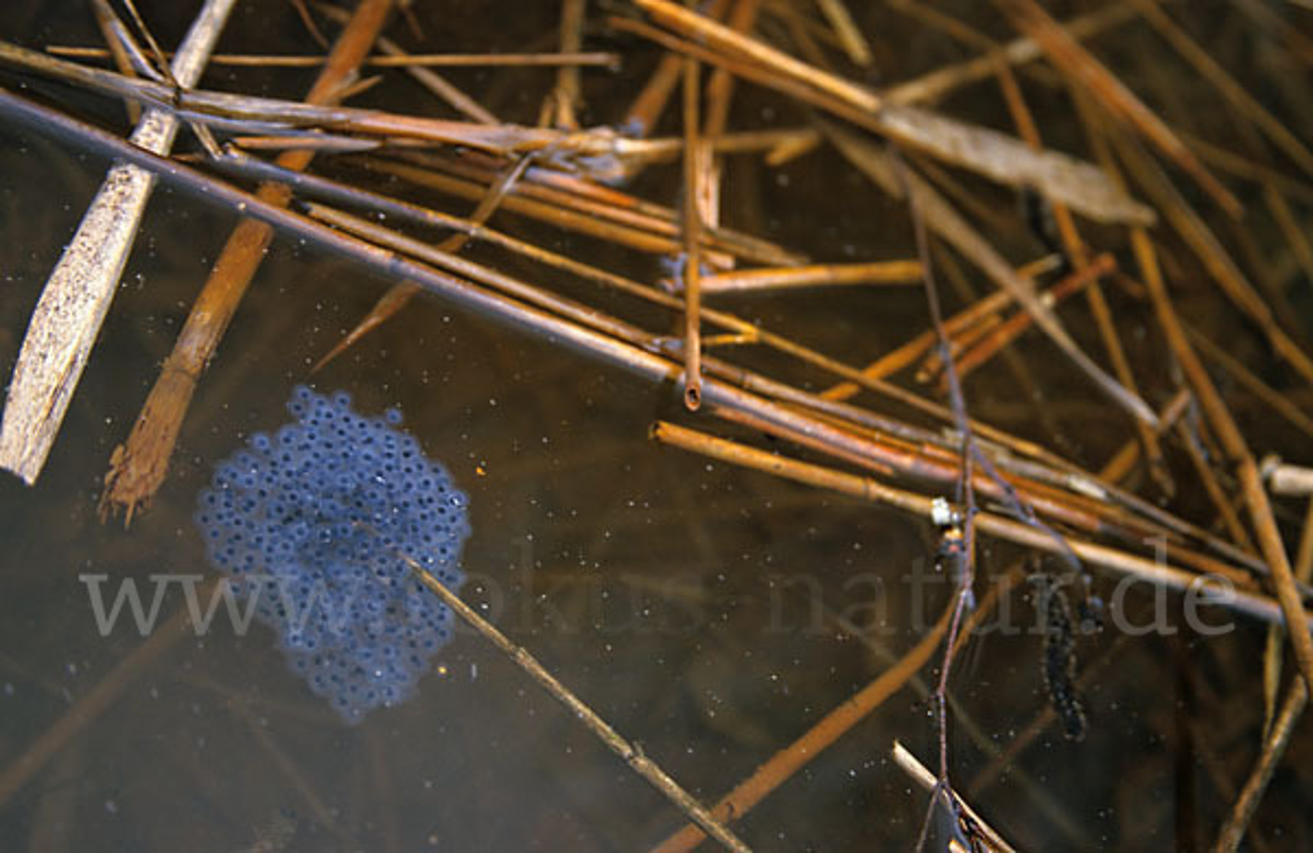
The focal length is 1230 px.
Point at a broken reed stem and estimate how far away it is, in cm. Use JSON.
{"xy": [981, 521], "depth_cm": 33.3}
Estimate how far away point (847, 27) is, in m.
0.41
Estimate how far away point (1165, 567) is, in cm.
34.0
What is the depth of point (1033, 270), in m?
0.39
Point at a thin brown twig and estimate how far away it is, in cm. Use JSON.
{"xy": [388, 57], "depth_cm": 34.8}
